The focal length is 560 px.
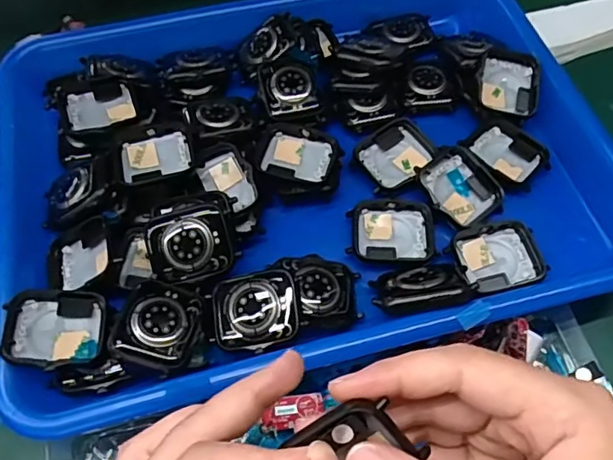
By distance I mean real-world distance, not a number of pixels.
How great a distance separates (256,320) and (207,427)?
0.250 feet

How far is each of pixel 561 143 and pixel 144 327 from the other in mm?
251

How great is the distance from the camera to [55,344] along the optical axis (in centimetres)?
25.3

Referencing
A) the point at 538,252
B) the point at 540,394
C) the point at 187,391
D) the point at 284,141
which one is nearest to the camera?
the point at 540,394

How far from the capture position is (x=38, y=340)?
252mm

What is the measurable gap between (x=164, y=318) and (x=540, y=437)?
0.160m

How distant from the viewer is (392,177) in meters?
0.318

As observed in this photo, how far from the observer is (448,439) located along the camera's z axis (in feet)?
0.676

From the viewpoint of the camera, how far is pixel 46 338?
10.00 inches

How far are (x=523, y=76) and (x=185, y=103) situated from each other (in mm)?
206

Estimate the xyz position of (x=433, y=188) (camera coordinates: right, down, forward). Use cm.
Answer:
(7.0, -2.3, 30.7)

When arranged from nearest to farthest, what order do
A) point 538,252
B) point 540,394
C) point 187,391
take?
point 540,394 → point 187,391 → point 538,252

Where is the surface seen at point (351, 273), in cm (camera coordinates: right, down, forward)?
(2.3, 2.2, 28.5)

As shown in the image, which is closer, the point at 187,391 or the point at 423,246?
the point at 187,391

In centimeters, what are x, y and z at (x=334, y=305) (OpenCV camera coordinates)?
(1.4, 3.6, 26.7)

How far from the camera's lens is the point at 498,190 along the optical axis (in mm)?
308

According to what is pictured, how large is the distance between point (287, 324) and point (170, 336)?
0.053 metres

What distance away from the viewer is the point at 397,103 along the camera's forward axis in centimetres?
34.1

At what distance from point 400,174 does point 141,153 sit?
14.5cm

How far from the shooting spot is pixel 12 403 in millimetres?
234

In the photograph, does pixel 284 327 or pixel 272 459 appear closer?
pixel 272 459

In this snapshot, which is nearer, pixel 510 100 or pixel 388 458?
pixel 388 458

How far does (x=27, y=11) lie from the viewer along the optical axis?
1.070 meters
